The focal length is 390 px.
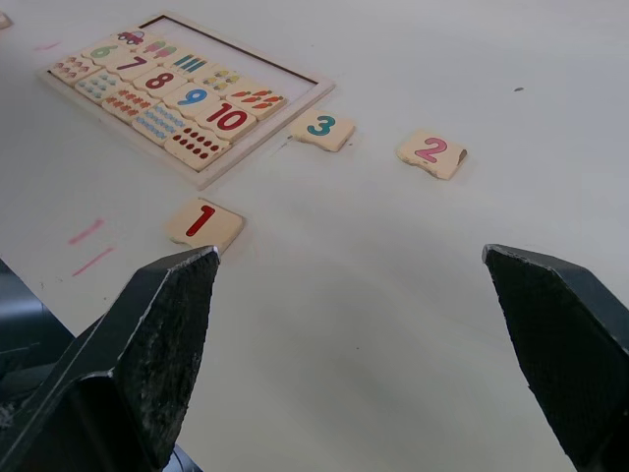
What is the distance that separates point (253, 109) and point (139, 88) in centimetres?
9.3

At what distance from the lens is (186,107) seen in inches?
10.50

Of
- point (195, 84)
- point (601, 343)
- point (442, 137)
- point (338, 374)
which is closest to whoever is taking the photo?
point (601, 343)

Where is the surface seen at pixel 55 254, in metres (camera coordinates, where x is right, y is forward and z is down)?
(-0.138, 0.203, 0.010)

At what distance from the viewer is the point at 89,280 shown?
0.19 meters

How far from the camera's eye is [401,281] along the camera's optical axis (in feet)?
0.59

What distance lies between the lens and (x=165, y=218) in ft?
0.70

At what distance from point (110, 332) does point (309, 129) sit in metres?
0.21

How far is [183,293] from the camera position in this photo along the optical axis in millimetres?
77

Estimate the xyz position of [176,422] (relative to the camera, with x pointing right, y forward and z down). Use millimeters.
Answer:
(-26, 72, 35)

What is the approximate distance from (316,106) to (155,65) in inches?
5.47

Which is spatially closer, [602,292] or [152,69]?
[602,292]

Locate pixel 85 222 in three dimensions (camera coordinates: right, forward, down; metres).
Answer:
(-0.128, 0.214, -0.007)

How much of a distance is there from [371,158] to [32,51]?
314 mm

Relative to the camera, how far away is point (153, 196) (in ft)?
0.73

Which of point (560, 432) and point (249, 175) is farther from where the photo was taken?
point (249, 175)

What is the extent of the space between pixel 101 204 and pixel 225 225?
78mm

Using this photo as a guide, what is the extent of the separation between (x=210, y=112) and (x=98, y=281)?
13.3 cm

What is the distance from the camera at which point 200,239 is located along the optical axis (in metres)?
0.20

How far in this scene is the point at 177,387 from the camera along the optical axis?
72 mm

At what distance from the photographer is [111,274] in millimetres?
194

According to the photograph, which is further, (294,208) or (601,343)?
(294,208)

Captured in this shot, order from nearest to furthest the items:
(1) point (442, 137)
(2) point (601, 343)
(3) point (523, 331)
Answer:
(2) point (601, 343) → (3) point (523, 331) → (1) point (442, 137)
